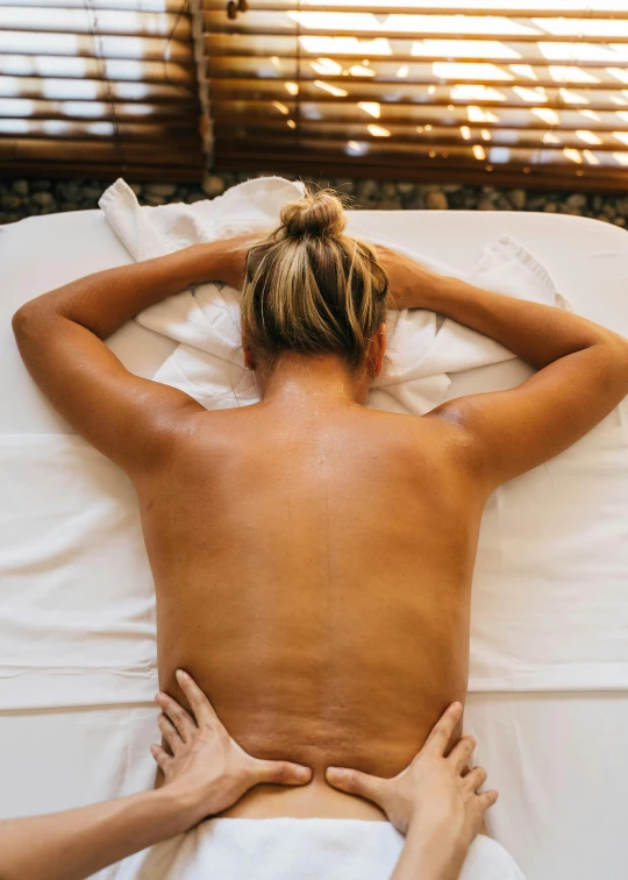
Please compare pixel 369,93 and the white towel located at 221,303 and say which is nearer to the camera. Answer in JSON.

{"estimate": "white towel located at 221,303"}

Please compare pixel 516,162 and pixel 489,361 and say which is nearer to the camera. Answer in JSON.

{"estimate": "pixel 489,361"}

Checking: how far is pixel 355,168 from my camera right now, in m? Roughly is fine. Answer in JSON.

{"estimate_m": 2.0}

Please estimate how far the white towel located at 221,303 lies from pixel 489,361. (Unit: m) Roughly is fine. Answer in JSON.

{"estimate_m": 0.3}

